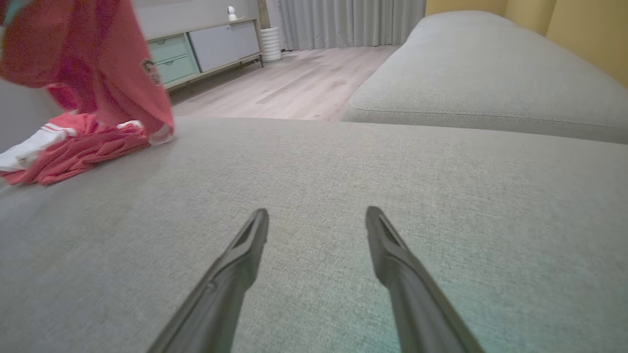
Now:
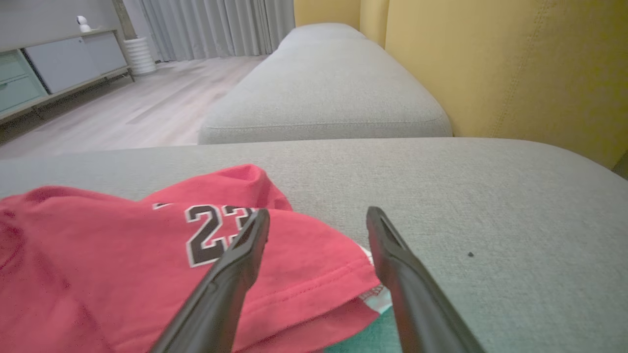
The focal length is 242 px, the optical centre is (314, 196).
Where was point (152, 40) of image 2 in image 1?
[282, 30]
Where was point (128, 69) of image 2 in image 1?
[259, 56]
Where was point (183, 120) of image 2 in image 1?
[303, 105]
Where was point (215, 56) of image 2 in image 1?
[334, 46]
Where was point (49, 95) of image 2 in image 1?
[200, 73]
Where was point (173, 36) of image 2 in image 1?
[300, 26]
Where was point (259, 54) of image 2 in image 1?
[378, 44]
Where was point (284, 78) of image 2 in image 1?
[438, 63]
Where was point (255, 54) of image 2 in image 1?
[374, 44]
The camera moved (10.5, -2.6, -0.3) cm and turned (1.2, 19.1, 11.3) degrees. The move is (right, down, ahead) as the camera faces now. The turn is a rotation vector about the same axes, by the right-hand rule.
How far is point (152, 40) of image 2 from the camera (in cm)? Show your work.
In image 1: (282, 30)
Lens distortion: small
Corrected for the turn = (282, 30) rotated by (-1.2, -19.1, -11.3) degrees = (157, 35)
Shift in x = 157 - 152 = 5 px, too small to triangulate
Estimated depth ≈ 311.9 cm
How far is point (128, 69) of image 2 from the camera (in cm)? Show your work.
In image 1: (259, 56)
Lens distortion: small
Corrected for the turn = (259, 56) rotated by (-1.2, -19.1, -11.3) degrees = (133, 64)
Shift in x = 133 - 128 = 5 px, too small to triangulate
Estimated depth ≈ 239.0 cm
